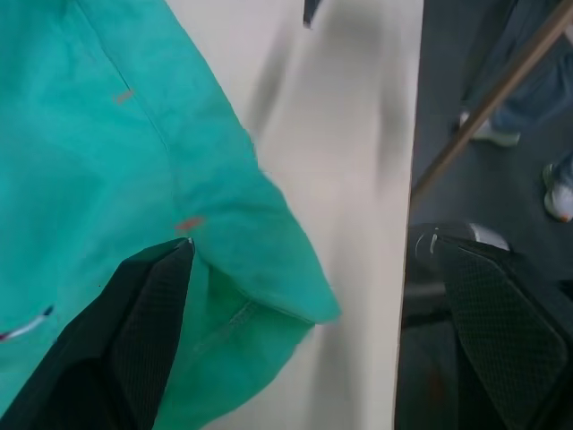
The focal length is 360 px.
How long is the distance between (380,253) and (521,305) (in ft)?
0.32

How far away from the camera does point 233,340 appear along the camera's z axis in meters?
0.12

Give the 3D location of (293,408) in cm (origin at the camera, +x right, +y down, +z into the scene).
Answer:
(0.2, 6.6, 12.0)

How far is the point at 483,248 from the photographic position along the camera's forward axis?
0.08m

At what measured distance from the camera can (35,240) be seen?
0.393 ft

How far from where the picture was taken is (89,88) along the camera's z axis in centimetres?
16.0

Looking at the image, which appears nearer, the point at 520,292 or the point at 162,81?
the point at 520,292

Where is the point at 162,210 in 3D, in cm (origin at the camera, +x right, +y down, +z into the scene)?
(-4.6, -0.2, 13.1)

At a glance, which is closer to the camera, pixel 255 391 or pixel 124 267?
pixel 124 267

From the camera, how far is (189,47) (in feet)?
0.58

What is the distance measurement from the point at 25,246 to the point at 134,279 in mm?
75

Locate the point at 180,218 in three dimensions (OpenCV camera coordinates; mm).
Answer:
(-39, 1, 129)

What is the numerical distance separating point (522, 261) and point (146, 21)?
19.8 centimetres

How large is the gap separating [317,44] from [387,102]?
62 millimetres

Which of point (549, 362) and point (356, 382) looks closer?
point (549, 362)

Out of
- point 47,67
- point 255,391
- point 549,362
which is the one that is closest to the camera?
point 549,362

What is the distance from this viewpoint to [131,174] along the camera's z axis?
142mm

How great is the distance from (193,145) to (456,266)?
0.362ft

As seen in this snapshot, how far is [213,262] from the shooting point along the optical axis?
0.391ft

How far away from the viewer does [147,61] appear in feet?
0.56

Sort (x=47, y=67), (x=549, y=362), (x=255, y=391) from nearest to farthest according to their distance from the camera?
(x=549, y=362) → (x=255, y=391) → (x=47, y=67)

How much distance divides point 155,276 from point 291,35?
21.0 cm

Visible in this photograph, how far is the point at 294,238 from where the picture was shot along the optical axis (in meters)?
0.14
